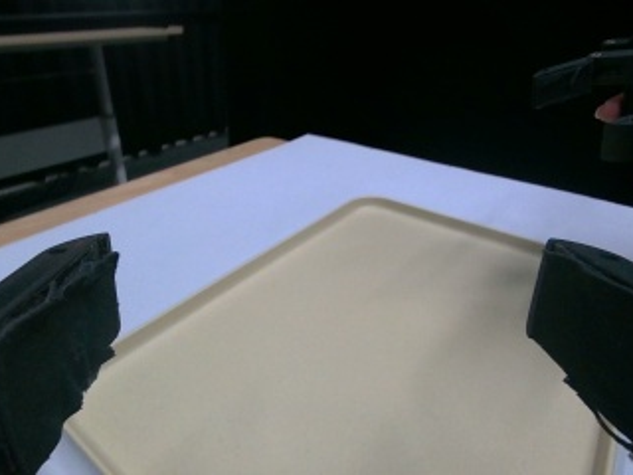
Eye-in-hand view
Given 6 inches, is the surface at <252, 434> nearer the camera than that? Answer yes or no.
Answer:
no
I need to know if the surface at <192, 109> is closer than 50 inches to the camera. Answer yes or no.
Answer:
no
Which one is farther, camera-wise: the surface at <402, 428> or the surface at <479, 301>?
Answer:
the surface at <479, 301>
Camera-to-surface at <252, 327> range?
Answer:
12.3 inches
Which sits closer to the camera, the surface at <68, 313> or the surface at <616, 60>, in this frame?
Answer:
the surface at <68, 313>
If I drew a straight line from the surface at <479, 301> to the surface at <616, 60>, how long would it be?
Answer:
7.5 inches
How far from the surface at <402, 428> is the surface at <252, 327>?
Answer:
4.9 inches
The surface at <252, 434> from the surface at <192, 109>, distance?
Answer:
98.8 inches
